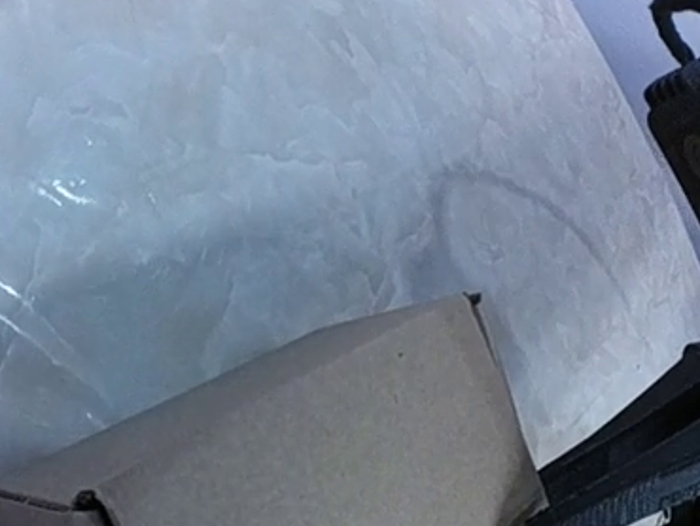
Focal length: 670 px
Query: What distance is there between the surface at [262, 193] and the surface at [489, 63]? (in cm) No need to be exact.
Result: Approx. 19 centimeters.
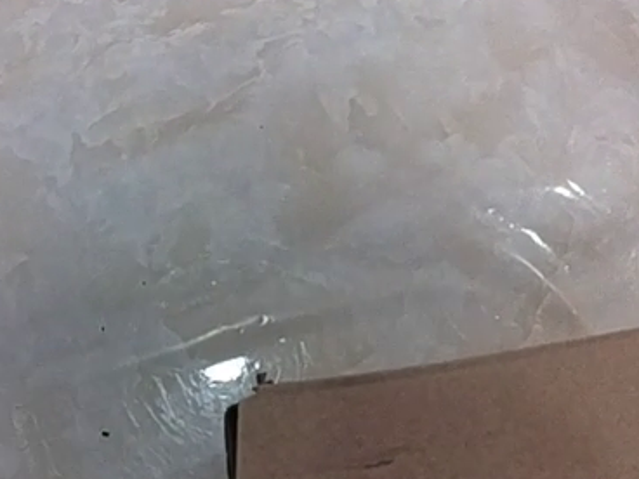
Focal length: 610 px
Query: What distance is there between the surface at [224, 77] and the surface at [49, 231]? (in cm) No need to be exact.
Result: Approx. 9 centimeters.
